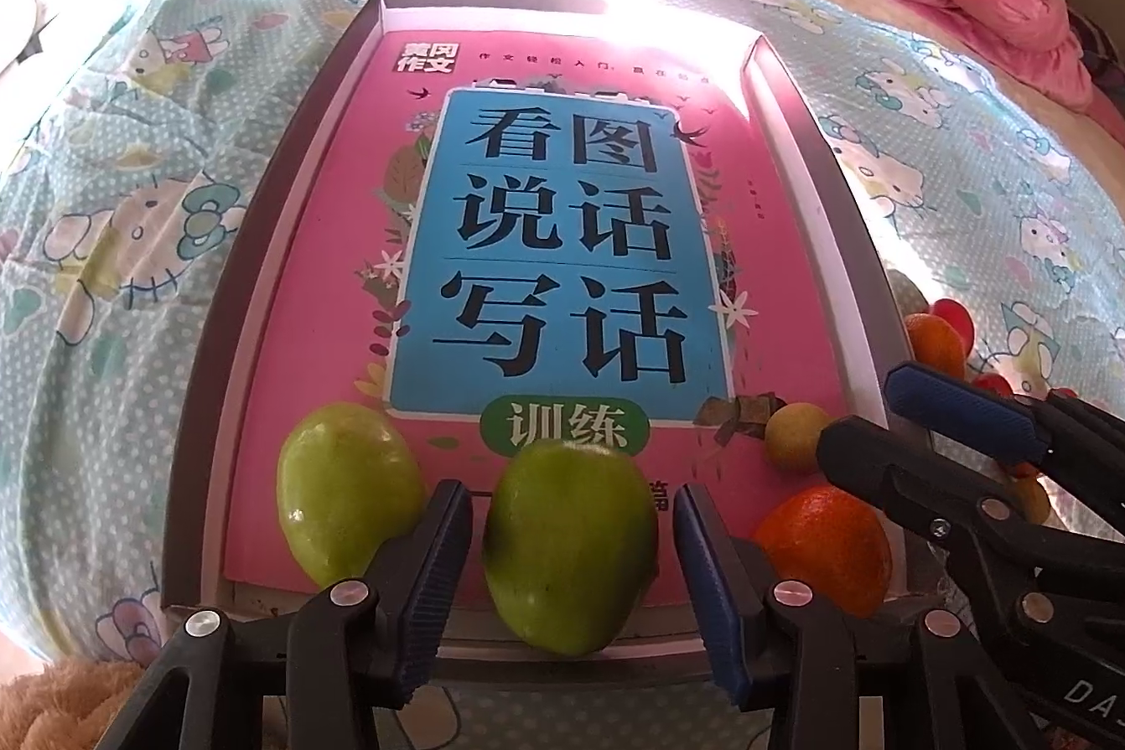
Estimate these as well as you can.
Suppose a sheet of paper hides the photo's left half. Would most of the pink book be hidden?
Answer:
yes
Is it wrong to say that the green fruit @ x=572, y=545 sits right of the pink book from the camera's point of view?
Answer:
no
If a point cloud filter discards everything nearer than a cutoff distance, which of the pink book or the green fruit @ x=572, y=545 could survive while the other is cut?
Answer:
the pink book
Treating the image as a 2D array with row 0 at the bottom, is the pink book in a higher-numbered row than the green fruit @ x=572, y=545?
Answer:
yes
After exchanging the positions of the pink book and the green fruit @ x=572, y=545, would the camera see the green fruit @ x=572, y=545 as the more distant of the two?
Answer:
yes
